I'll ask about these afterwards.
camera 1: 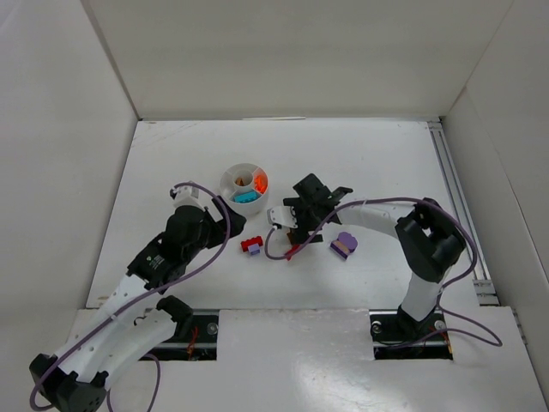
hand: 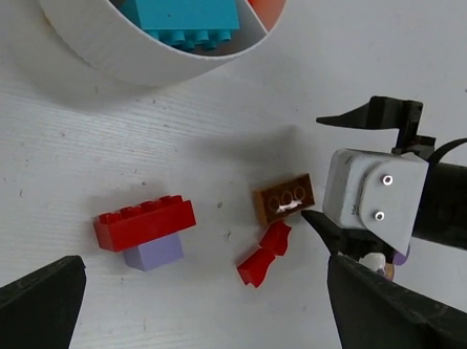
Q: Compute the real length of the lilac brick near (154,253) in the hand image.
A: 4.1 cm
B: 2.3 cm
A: A: 4.1 cm
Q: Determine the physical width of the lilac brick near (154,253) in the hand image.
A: 1.8 cm
